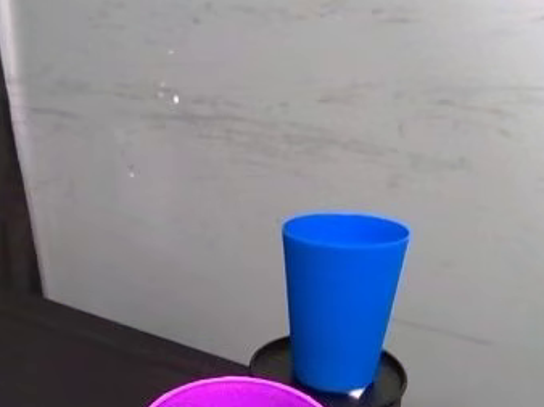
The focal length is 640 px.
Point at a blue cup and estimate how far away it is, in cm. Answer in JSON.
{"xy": [343, 256], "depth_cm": 29.5}
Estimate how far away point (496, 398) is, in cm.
71.1
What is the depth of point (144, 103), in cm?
88.8
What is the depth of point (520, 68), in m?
0.592
